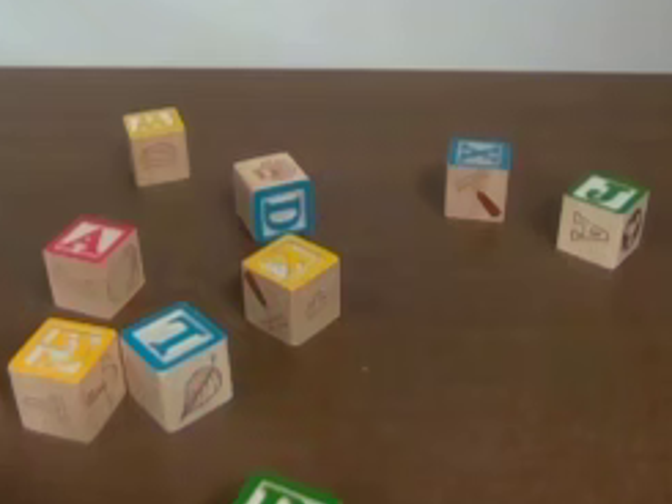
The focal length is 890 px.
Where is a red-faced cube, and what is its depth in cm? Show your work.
Pixel: (91, 253)
Edge pixels: (48, 267), (141, 267)
Size in pixels = 141 − 48 = 93 px
Physical size ≈ 4.1 cm
Depth = focal length × physical size ÷ size in pixels = 890 × 4.1 ÷ 93 = 39.2 cm
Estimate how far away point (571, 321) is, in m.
0.385
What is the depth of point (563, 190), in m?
0.480
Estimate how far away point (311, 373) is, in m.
0.360
